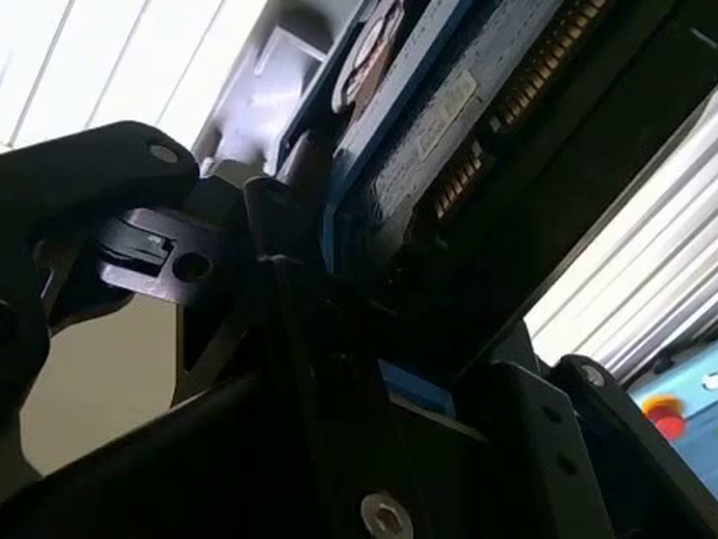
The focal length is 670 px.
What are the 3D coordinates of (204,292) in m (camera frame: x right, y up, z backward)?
(-0.026, -0.004, -0.113)

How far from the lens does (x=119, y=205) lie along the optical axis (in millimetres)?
98

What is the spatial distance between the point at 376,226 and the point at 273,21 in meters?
0.33

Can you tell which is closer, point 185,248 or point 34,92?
point 185,248

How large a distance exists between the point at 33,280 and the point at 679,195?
0.49 metres

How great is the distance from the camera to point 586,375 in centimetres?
12.4

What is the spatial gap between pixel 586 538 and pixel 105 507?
5.4 cm

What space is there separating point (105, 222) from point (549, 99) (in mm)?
66

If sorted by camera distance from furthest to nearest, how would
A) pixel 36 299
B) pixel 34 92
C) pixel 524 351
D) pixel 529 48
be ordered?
pixel 34 92, pixel 524 351, pixel 529 48, pixel 36 299

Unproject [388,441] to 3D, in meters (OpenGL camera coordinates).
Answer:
(0.003, -0.020, -0.080)

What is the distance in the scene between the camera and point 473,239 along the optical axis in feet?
0.34

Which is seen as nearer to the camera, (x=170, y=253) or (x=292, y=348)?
(x=292, y=348)

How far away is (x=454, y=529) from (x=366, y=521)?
20 mm

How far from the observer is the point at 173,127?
44.9cm

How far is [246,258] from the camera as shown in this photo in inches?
4.23

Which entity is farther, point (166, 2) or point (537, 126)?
point (166, 2)

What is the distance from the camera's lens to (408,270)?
0.11m

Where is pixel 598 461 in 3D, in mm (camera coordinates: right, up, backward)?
(39, -31, -113)

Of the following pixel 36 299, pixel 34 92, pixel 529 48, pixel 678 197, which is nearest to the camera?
pixel 36 299

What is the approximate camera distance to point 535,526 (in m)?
0.08

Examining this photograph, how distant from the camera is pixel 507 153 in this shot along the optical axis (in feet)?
0.32

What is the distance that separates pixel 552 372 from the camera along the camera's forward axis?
12.7cm
